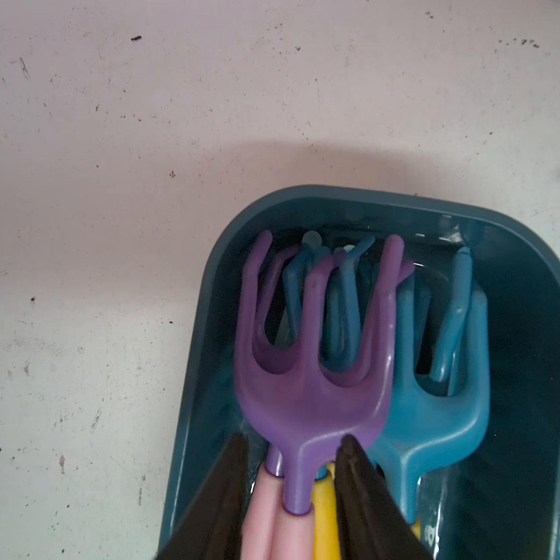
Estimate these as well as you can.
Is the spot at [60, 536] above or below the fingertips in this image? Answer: below
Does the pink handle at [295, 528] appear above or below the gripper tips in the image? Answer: below
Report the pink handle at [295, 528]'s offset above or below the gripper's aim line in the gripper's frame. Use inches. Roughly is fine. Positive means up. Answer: -3
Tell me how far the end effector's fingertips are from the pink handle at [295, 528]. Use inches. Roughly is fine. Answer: 3
